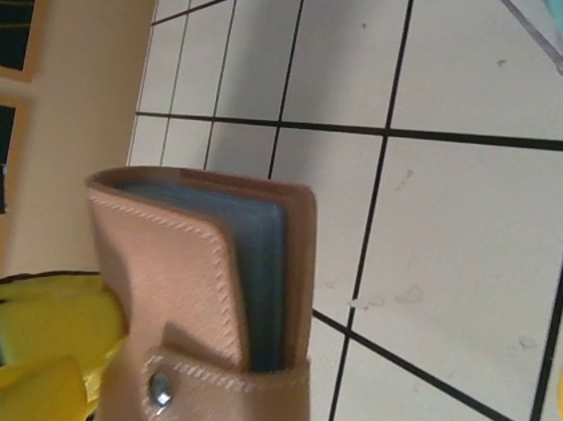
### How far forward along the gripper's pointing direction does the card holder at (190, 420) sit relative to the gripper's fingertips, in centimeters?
2.3

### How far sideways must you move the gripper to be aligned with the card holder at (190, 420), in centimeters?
left 3.1

